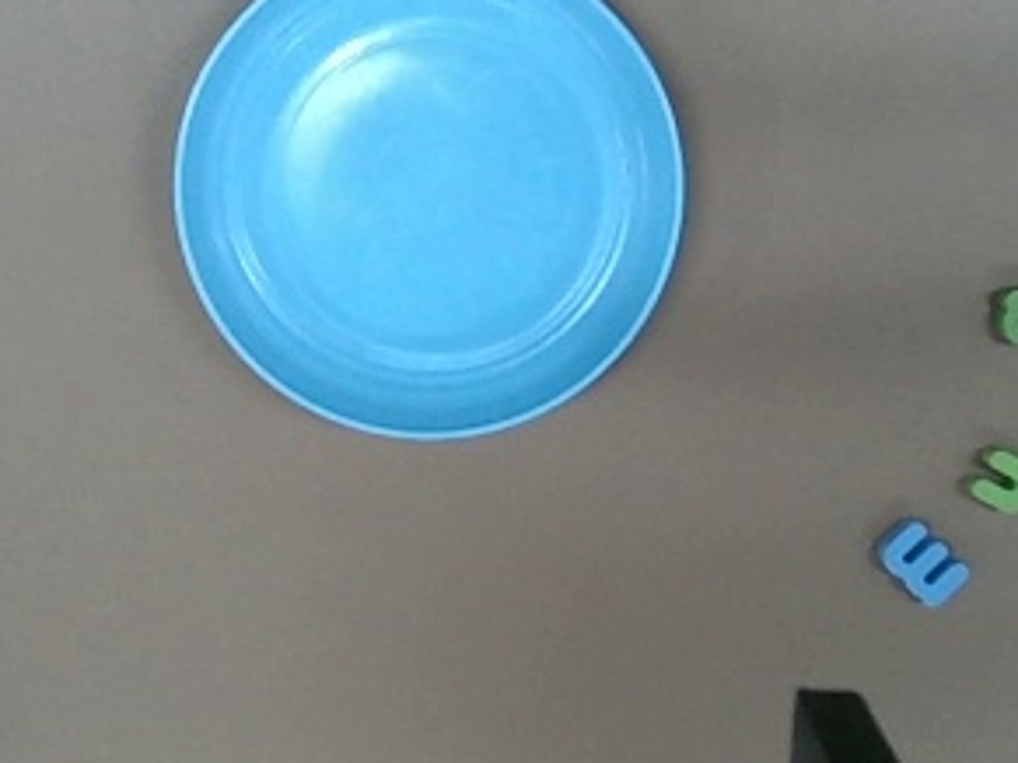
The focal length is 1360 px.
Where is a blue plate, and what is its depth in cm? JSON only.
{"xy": [432, 148], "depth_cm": 55.0}
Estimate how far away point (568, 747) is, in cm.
60.5
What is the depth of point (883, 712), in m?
0.60
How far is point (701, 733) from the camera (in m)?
0.60
